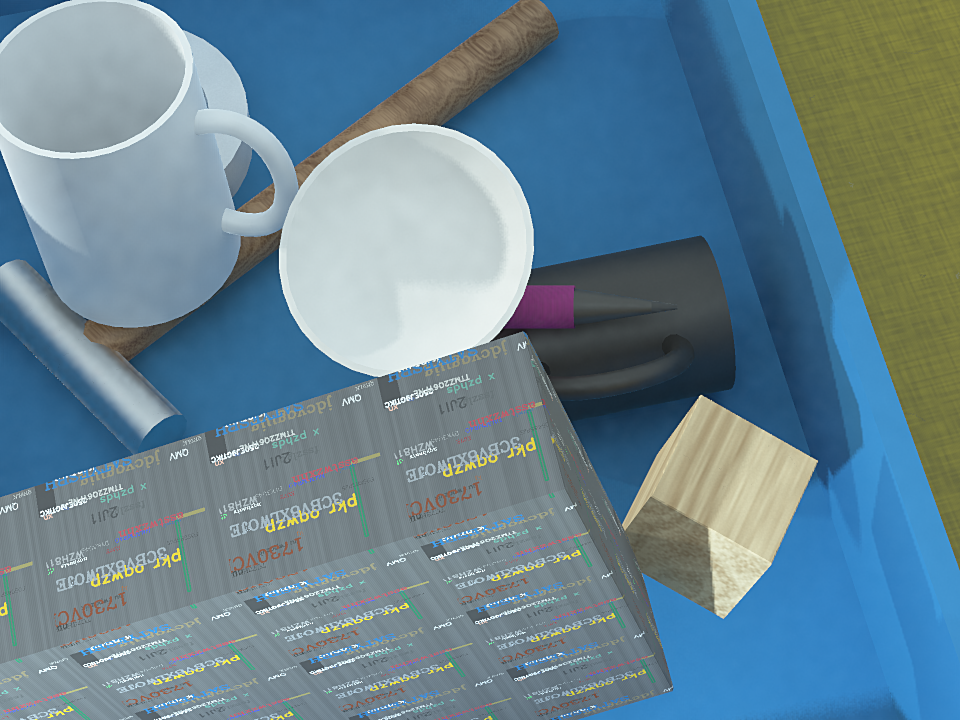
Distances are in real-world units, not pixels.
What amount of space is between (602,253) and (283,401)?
0.521ft

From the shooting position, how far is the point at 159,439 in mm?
1109

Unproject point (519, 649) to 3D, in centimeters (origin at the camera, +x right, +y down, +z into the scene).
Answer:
(1.4, 10.0, 90.3)

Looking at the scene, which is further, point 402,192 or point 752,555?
point 402,192

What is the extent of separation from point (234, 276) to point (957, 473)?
325mm

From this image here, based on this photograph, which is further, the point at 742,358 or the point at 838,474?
the point at 742,358

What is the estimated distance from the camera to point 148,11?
1.07 meters

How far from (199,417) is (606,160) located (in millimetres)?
224

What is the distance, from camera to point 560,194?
118.8 centimetres

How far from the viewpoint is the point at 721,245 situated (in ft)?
3.84

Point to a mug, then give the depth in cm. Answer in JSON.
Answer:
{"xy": [138, 194], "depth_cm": 105.2}

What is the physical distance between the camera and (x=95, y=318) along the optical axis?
1.12 metres

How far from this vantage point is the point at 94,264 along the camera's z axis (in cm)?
108.6

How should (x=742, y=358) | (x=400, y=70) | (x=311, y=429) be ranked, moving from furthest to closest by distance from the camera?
(x=400, y=70) → (x=742, y=358) → (x=311, y=429)

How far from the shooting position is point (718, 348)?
3.548 ft

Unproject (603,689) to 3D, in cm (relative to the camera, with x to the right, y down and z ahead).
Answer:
(4.5, 12.0, 95.3)

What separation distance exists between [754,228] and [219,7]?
0.29m

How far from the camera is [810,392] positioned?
1.09m
